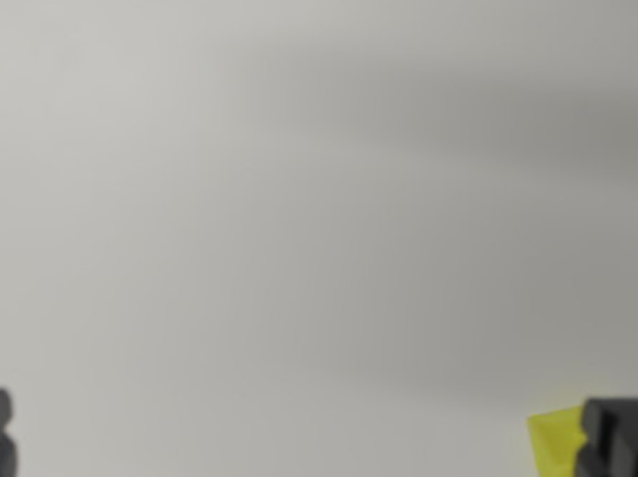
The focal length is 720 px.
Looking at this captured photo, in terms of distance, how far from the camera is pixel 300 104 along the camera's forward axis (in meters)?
0.38

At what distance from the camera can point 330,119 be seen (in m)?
0.38

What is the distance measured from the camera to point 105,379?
0.42 m

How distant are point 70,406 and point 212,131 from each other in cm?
18.7

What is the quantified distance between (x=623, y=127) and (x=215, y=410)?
278 mm

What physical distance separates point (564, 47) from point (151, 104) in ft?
0.71

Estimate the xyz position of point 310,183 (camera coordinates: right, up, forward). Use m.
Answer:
(-0.005, 0.030, 0.392)

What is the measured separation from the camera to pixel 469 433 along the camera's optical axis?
43.7 cm

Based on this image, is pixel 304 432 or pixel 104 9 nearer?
pixel 104 9

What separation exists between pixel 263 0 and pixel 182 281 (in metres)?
0.16

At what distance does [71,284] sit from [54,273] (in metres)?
0.01

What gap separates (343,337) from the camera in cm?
41.8

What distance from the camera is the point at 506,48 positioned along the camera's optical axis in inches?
14.69

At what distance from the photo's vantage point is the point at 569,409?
16.65 inches

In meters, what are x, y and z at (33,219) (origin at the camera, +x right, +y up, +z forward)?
(-0.158, 0.011, 0.396)

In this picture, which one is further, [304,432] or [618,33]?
[304,432]

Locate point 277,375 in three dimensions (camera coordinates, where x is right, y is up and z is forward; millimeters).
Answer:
(-24, -81, 424)

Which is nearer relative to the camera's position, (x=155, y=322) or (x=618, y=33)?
(x=618, y=33)

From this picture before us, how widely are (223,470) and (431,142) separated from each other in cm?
23.2

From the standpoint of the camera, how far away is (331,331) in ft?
1.37

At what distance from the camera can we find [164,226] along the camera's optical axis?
39.8 cm
